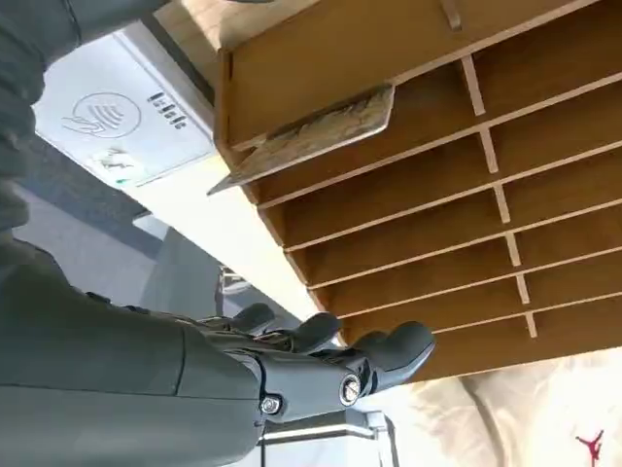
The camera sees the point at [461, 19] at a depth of 145 millimetres.
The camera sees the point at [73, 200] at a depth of 1491 millimetres.
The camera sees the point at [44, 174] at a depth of 1362 millimetres.
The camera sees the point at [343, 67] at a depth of 162 millimetres.
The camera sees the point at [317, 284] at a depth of 211 millimetres.
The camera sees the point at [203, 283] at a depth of 1479 millimetres.
